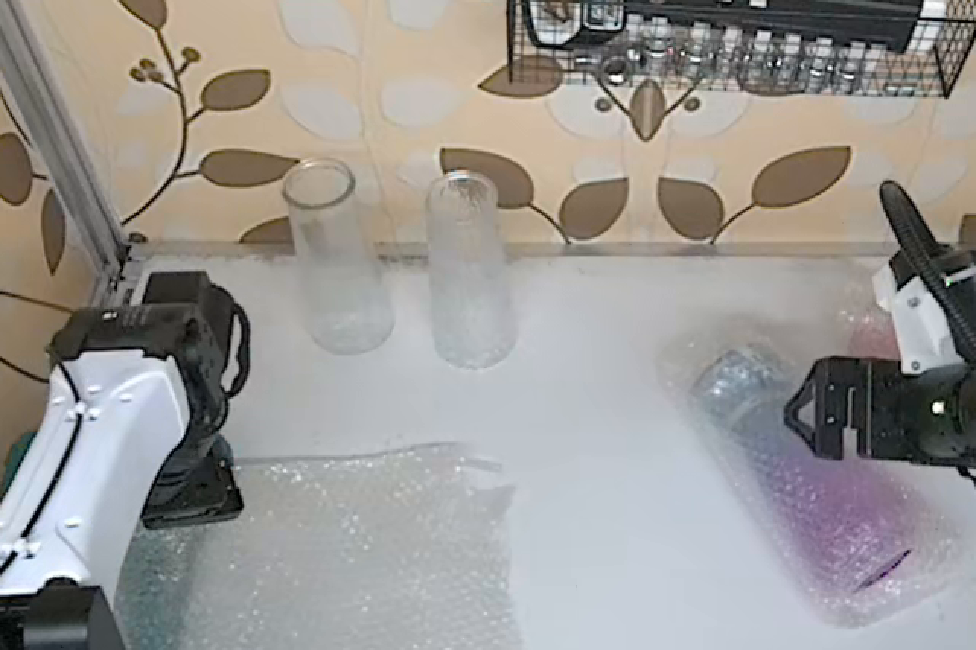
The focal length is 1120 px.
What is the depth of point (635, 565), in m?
0.98
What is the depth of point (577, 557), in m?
0.98
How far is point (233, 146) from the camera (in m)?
1.17
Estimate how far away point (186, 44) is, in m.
1.08
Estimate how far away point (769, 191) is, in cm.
120.8
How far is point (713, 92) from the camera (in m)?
1.15
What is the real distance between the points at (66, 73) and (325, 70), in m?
0.26
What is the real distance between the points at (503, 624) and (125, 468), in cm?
45.3
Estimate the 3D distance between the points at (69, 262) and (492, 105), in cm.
48.3
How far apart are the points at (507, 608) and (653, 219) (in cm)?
48.6
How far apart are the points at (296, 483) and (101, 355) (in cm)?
39.8
